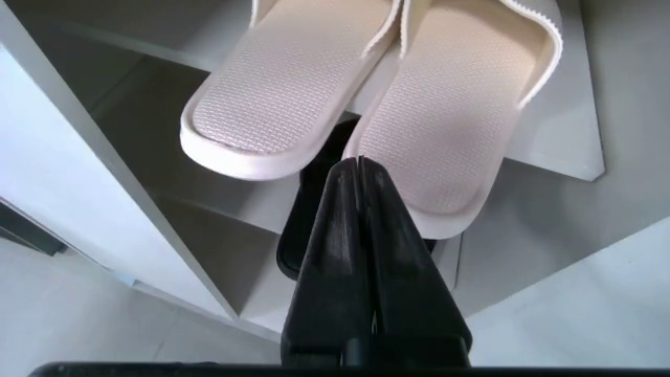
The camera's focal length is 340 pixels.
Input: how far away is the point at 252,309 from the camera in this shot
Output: About 23.7 inches.
